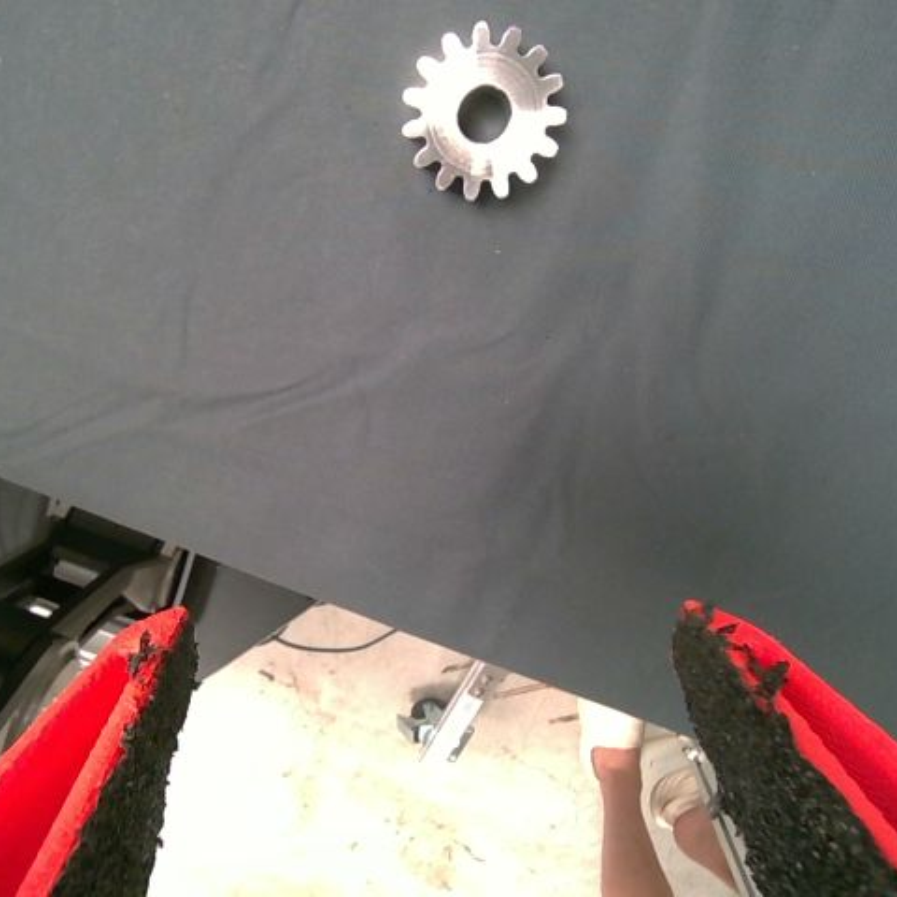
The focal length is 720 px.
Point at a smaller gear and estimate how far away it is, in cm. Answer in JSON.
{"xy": [498, 66], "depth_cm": 23.0}
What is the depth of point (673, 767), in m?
1.362
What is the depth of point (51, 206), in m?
0.267
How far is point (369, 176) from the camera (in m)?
0.257
